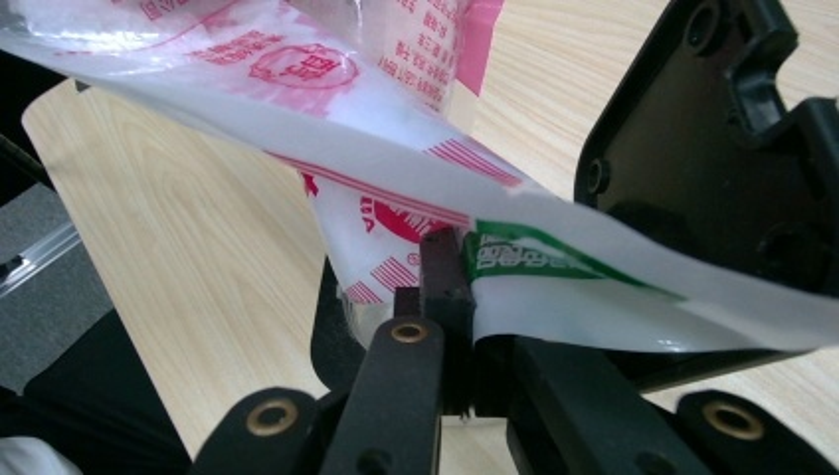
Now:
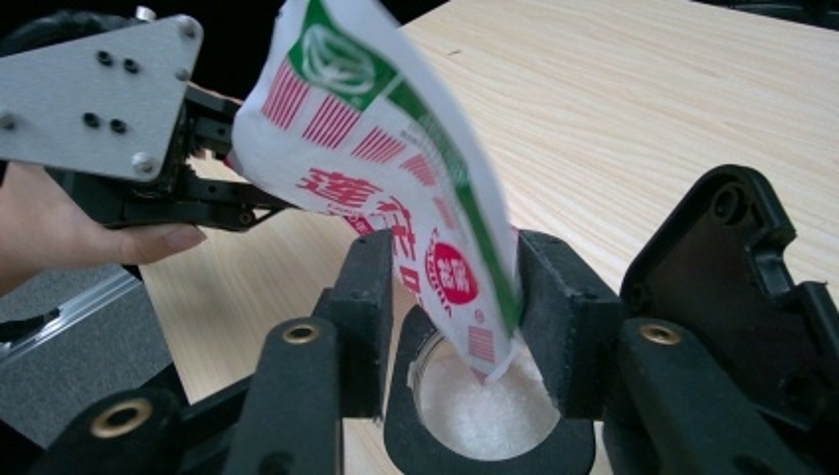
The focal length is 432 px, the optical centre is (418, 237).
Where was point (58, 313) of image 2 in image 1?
[21, 260]
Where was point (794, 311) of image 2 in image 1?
[785, 151]
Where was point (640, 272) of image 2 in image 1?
[597, 145]
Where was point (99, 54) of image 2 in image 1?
out of view
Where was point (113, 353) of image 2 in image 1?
[87, 296]
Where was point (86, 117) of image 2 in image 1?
out of view
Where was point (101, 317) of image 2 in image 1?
[68, 261]
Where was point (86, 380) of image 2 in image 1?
[63, 325]
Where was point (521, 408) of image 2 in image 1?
hidden
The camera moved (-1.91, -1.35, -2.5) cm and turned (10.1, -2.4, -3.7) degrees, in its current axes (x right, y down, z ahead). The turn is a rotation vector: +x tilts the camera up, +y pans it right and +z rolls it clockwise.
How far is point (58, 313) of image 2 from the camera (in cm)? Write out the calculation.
In image 1: (21, 260)
Lens distortion: small
Corrected for the turn = (21, 260) rotated by (-10.1, 2.4, 3.7) degrees = (43, 311)
Disparity in x = 43 - 58 = -15 px
Pixels from centre = 43 - 418 = -375 px
Depth = (focal length * move right - pixels from centre * move ahead) / disparity = (432 * (-1.91) - (-375) * (-2.5)) / (-15) = (-825.12 - 937.5) / (-15) = -1762.62 / (-15) = 117.5 cm
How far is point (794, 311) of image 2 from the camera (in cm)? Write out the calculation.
In image 1: (785, 151)
Lens distortion: small
Corrected for the turn = (785, 151) rotated by (-10.1, 2.4, 3.7) degrees = (814, 251)
Disparity in y = 251 - 311 = -60 px
Pixels from centre = 251 - 237 = 14 px
Depth = (focal length * move down - pixels from centre * move ahead) / disparity = (432 * (-1.35) - 14 * (-2.5)) / (-60) = (-583.2 - (-35)) / (-60) = -548.2 / (-60) = 9.1 cm
